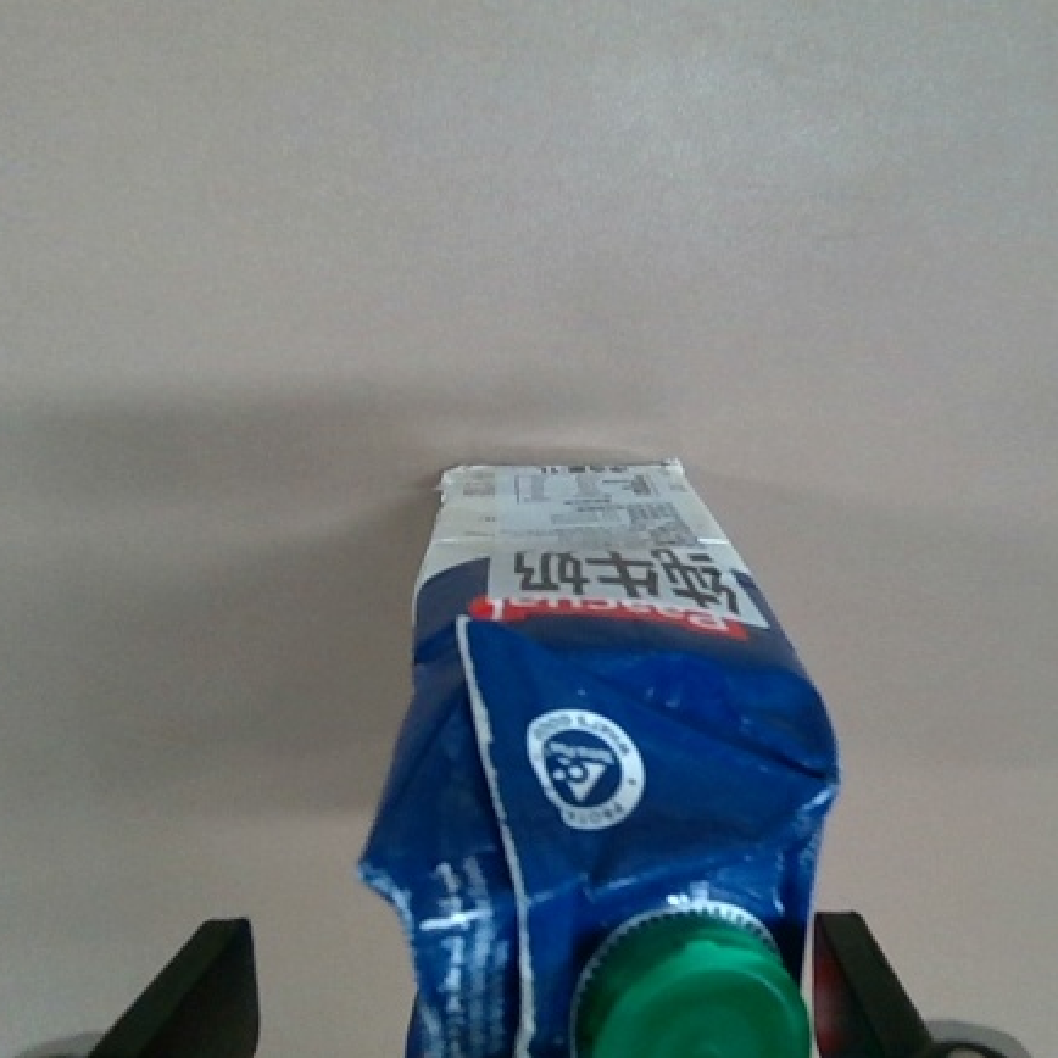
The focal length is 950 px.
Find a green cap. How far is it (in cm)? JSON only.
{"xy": [693, 1020], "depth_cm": 11.4}
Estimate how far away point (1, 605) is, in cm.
28.9
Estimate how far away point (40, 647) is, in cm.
29.4
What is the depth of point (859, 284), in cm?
28.3
